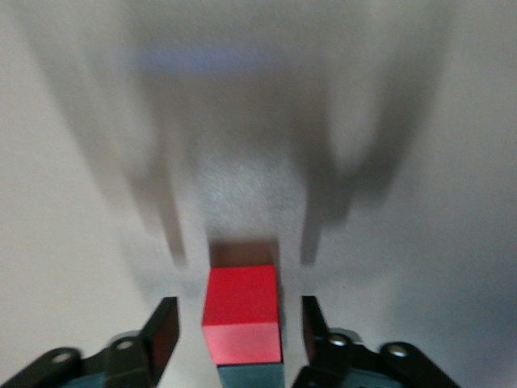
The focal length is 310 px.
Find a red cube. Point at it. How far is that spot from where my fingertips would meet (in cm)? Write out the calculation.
Where the fingertips would meet: pixel (239, 309), depth ≈ 16.4 cm
Red cube: pixel (241, 327), depth ≈ 13.9 cm
Ahead = object depth - fingertip depth = 13.9 - 16.4 = -2.5 cm
Right of the fingertips ≈ 0.2 cm
Down from the fingertips ≈ -0.1 cm
Distance = √(ahead² + right² + down²) = √((-2.5)² + 0.2² + (-0.1)²) = 2.5 cm
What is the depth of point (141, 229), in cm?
15.9
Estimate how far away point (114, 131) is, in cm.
12.9
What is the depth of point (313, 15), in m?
0.107
